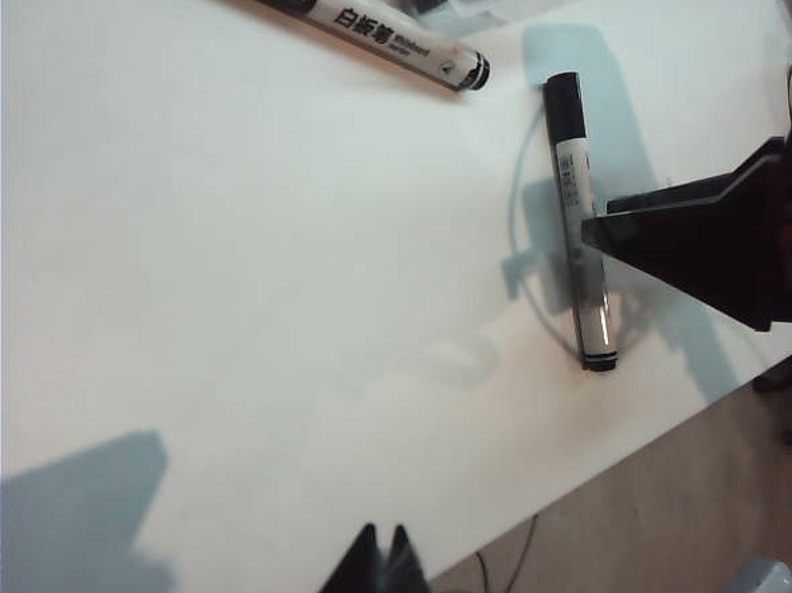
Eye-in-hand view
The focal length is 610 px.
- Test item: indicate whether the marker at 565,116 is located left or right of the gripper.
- Right, that's it.
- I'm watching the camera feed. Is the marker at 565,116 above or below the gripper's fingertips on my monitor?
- In the shot, the marker at 565,116 is above the gripper's fingertips.
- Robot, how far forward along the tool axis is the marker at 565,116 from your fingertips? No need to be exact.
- Still 23 cm.
